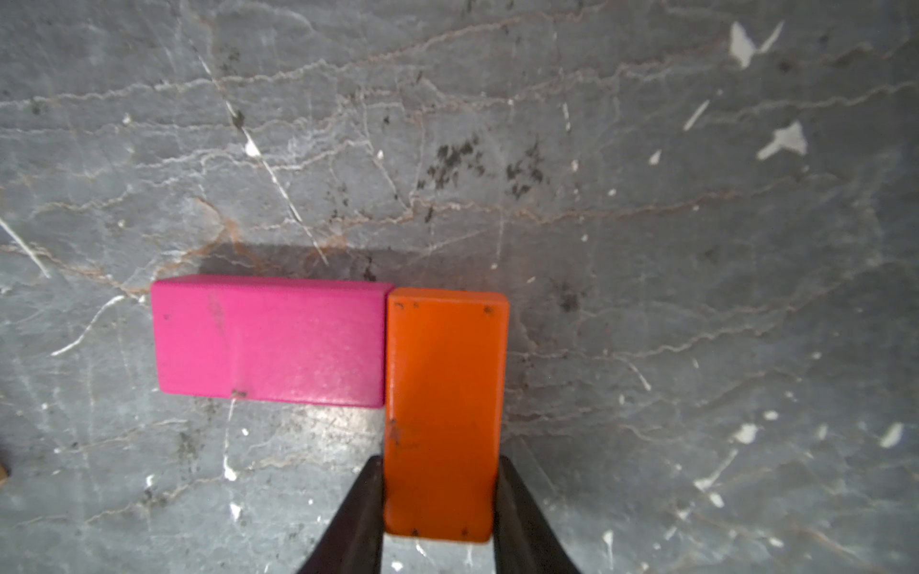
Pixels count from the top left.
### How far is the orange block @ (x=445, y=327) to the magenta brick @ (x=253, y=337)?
Approx. 4.8 cm.

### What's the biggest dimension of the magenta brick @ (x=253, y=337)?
Approx. 6.0 cm.

